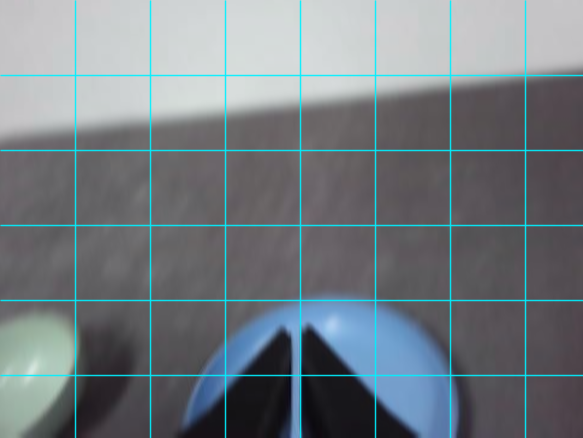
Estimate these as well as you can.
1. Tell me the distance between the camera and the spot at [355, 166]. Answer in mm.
653
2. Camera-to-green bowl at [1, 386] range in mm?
505
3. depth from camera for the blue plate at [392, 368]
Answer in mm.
428
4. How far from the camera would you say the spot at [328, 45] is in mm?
738
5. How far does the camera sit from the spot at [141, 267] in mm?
610
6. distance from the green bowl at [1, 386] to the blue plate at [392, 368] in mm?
358
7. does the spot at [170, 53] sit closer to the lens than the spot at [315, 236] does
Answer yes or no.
No.
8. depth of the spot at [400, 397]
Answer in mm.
409
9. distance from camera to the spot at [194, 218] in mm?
656
